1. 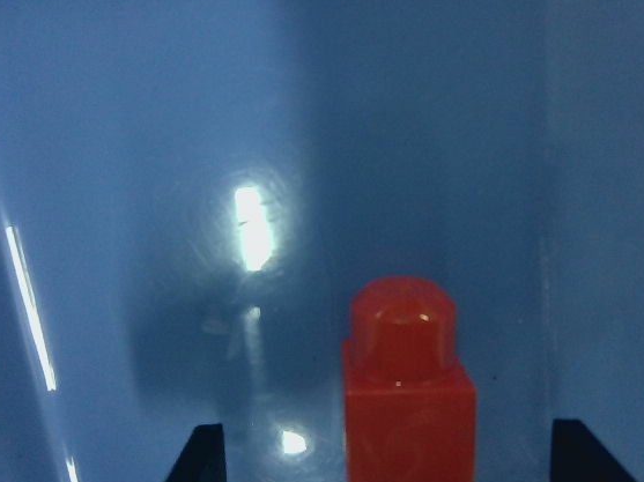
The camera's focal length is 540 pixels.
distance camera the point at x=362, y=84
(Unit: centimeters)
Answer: Approximately 13.9 centimetres
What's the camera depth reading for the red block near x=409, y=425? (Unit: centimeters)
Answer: Approximately 12.7 centimetres
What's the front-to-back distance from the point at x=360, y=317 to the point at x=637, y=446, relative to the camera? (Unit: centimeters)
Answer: Approximately 3.0 centimetres
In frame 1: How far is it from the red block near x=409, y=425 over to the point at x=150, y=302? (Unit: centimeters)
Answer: Approximately 7.7 centimetres
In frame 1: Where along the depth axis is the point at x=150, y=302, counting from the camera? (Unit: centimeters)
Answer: Approximately 15.0 centimetres
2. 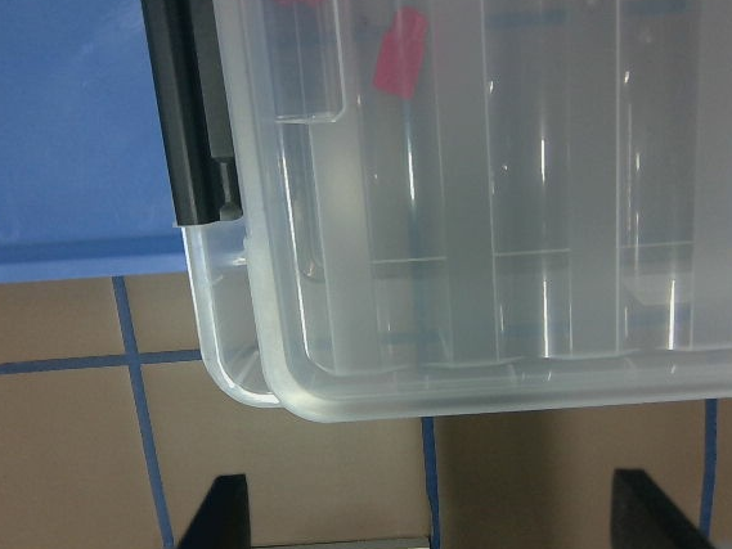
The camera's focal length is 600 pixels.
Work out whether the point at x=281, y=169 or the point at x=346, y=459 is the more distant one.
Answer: The point at x=346, y=459
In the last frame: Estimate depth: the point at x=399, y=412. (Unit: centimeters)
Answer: Approximately 30.3 centimetres
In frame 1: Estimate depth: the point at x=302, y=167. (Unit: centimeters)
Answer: Approximately 14.3 centimetres
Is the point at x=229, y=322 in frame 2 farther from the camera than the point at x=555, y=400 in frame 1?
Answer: Yes
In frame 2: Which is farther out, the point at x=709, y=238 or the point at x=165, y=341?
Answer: The point at x=165, y=341
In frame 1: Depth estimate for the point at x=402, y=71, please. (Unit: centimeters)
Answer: Approximately 13.8 centimetres
